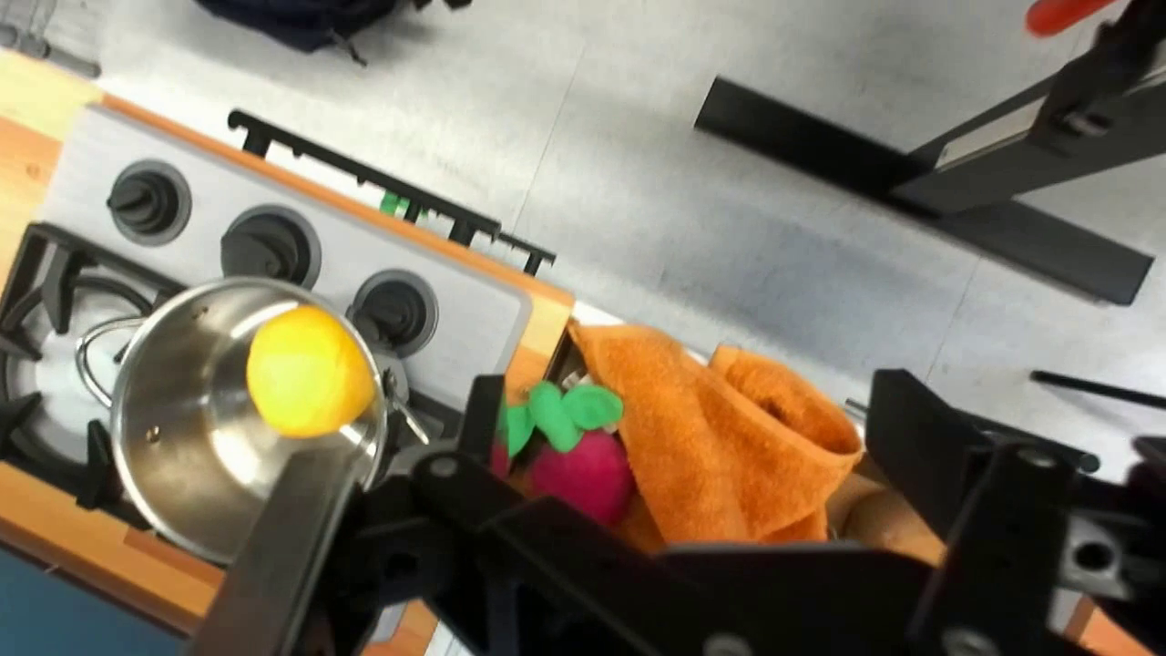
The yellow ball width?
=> About 2 inches.
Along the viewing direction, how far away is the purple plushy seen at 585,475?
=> About 14 inches.
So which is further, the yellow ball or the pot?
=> The pot.
